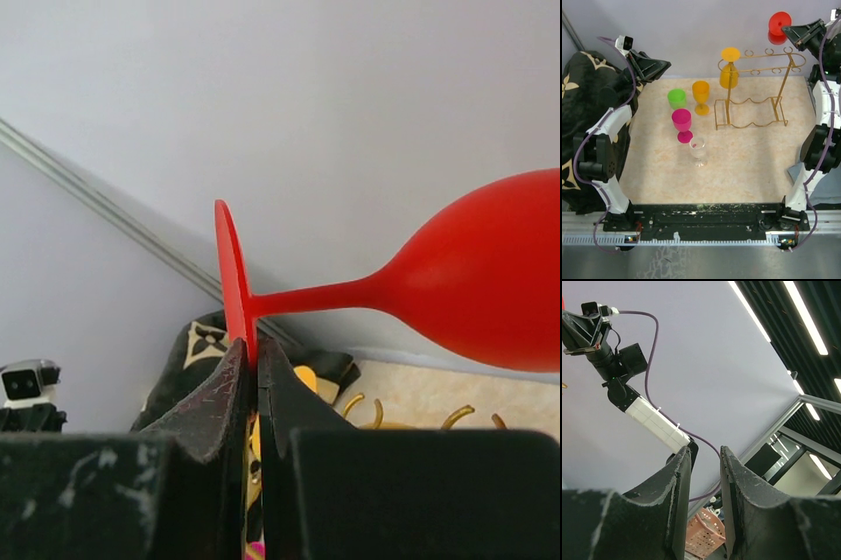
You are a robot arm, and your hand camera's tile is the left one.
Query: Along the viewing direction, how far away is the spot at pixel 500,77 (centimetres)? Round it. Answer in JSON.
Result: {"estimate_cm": 29}
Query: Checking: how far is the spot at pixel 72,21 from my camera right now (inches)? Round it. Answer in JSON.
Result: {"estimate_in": 19}
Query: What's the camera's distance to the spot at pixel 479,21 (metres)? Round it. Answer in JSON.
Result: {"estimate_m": 0.27}
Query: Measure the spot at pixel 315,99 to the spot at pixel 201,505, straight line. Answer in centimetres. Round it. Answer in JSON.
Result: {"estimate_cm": 40}
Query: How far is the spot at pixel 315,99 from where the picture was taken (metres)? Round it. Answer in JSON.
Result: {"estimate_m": 0.40}
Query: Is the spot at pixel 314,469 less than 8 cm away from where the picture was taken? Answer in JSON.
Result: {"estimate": true}
